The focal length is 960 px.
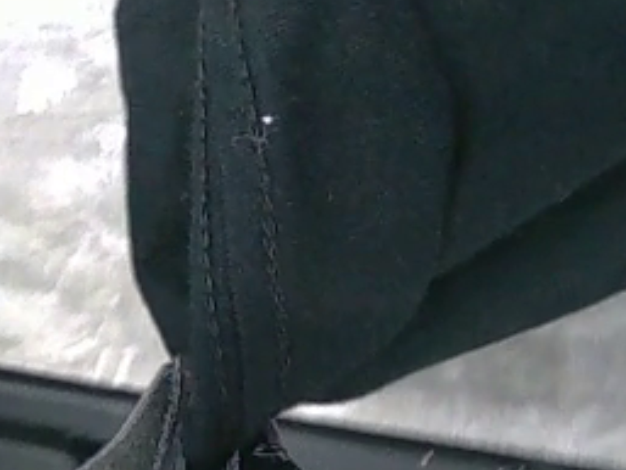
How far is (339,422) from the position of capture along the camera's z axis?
8.37 inches

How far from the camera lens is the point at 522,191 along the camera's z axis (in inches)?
7.14

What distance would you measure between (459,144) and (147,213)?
6.6cm

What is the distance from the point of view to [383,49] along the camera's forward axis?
177mm

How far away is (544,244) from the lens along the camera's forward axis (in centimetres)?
18.5

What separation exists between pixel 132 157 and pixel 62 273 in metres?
0.034

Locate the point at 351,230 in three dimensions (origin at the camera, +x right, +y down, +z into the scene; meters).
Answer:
(0.007, -0.001, 0.172)

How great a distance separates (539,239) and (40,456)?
123 millimetres

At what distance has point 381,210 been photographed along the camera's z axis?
174mm

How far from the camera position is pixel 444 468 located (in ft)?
0.695

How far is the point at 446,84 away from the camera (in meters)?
0.181

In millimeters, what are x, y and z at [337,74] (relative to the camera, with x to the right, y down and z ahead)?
(4, -29, 173)

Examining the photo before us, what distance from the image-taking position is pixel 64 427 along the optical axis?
0.223 metres

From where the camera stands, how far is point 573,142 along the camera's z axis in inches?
7.06

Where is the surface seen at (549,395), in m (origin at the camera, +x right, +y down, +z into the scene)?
(0.050, 0.034, 0.205)

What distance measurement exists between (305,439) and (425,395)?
2.9 centimetres

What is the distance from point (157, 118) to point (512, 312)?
8.1 centimetres

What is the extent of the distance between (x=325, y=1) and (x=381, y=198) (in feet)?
0.121
